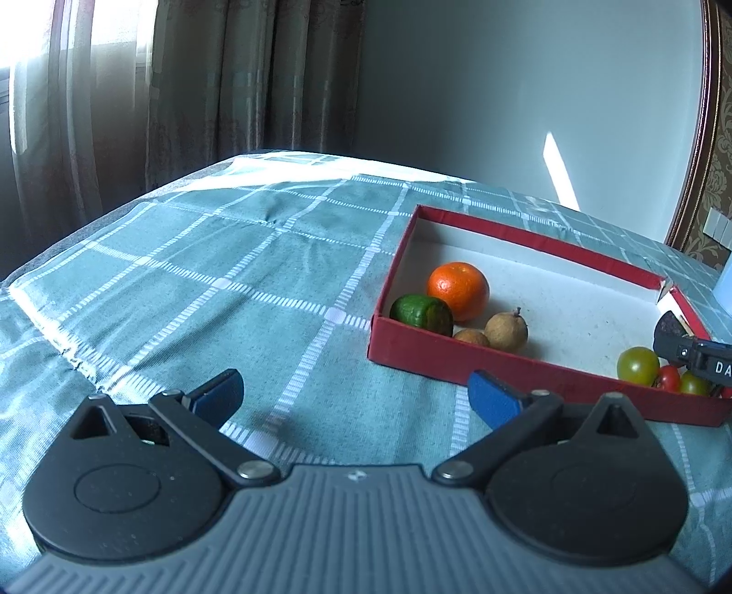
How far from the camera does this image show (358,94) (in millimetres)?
1162

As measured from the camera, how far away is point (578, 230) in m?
0.456

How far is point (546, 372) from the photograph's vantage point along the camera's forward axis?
0.157m

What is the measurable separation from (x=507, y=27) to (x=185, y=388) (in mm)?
1260

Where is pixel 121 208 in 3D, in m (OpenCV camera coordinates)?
(-0.300, -0.105, 0.355)

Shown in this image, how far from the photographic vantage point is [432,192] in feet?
1.549

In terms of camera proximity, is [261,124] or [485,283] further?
[261,124]

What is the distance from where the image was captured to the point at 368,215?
1.240 ft

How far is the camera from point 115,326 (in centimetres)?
18.4

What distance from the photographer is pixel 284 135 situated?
3.044ft

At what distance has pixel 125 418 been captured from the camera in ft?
0.250

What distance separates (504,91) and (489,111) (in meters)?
0.093

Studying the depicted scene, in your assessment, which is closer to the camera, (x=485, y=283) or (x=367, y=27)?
(x=485, y=283)

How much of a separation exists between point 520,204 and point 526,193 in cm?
62.1

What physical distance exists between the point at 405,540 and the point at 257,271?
0.788 feet

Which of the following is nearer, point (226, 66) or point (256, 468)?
point (256, 468)

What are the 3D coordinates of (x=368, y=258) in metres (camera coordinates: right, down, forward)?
(0.011, -0.027, 0.294)
